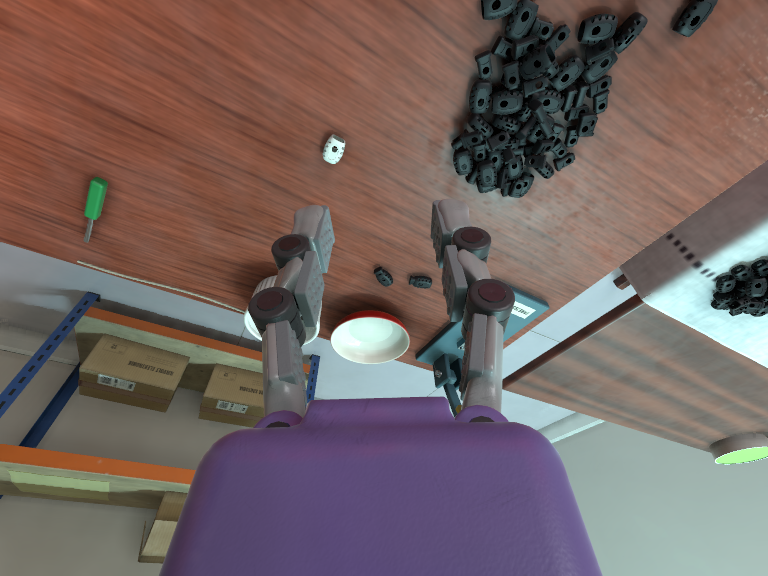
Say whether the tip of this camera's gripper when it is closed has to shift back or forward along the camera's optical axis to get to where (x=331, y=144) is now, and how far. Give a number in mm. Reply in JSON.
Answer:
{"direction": "forward", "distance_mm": 159}

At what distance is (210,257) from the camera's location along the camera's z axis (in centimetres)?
39.1

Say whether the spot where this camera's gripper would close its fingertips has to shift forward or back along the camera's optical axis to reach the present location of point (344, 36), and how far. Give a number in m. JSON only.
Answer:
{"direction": "forward", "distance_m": 0.114}

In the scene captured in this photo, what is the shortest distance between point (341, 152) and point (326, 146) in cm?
1.4

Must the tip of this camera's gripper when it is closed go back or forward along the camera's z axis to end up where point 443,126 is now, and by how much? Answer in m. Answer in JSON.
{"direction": "forward", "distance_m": 0.159}

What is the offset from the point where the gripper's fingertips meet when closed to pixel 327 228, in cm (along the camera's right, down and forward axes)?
(-2.1, -0.5, 0.2)

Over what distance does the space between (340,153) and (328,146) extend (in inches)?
0.47

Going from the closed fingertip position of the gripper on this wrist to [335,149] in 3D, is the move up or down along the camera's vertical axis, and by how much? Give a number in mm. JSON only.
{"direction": "up", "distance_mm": 105}

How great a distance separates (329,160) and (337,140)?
1.9 cm

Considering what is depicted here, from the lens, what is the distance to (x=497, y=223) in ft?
1.180

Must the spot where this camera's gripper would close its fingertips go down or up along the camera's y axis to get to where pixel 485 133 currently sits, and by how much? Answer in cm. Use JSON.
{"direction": "up", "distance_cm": 10.9}

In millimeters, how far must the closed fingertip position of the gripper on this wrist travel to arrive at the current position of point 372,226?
237

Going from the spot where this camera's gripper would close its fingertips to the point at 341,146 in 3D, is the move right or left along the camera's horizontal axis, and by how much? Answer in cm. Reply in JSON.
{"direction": "left", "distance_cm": 3.6}

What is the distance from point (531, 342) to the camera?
4.842 ft

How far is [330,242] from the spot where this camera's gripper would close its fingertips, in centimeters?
2.1

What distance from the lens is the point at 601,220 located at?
14.09 inches

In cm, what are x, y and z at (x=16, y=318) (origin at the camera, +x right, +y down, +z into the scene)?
(-146.0, 12.1, 133.7)

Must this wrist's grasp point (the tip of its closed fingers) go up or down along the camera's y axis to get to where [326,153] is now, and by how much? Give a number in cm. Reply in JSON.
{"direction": "up", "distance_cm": 9.9}

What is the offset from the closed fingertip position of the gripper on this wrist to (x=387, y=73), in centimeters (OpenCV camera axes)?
(0.4, -14.7, 13.1)

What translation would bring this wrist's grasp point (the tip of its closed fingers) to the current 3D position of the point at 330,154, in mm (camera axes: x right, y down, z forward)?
(-46, -98, 166)
